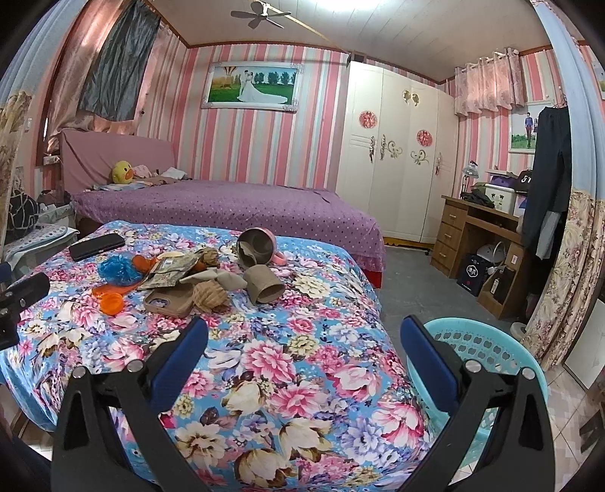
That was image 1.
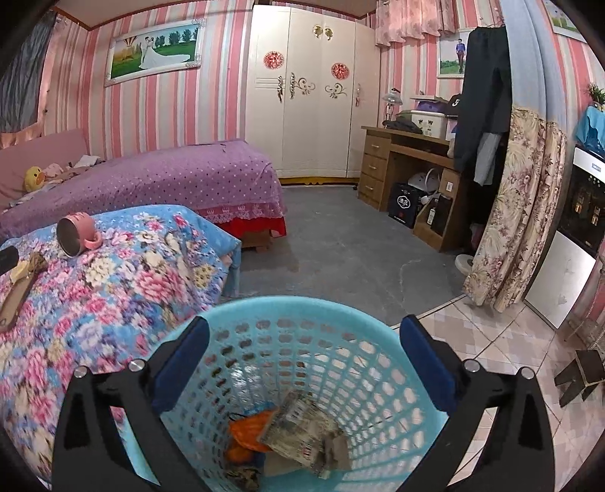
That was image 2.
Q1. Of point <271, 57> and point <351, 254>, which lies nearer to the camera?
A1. point <351, 254>

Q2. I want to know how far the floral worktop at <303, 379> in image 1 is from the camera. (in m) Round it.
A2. 0.2

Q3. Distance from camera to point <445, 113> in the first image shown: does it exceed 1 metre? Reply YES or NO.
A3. YES.

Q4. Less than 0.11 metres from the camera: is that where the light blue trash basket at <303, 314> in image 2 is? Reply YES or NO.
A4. NO.

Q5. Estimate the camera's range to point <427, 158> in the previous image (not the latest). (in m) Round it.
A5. 2.4

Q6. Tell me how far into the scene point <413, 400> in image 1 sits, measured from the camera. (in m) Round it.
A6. 0.2

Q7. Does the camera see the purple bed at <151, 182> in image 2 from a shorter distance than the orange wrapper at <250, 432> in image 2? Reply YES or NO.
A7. NO.

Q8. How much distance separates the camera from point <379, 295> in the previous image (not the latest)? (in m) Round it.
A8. 1.5

